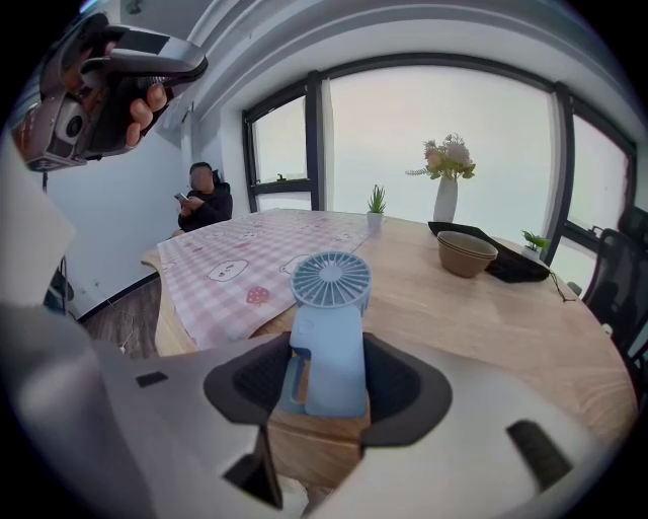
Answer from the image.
Question: What is the Euclidean distance between the surface at 224,315 and the surface at 319,235? Give it in centimeters. Just the number.
Answer: 32.6

Question: From where this photo was taken, how far away is the surface at 237,202? Give it in centimeters. Just the number.
Answer: 149.1

Question: Does the surface at 198,158 appear deeper in the image than the surface at 276,122? Write 1 for yes and 0 for no.
Answer: 1

Question: Is it more than 10 cm from the camera to the surface at 224,315? Write 1 for yes and 0 for no.
Answer: 1

Question: which one closer to camera, the surface at 237,164 or the surface at 312,121?
Answer: surface at 312,121

Question: The surface at 319,235 — depth? Give it in centimeters. Just the number.
Answer: 44.1

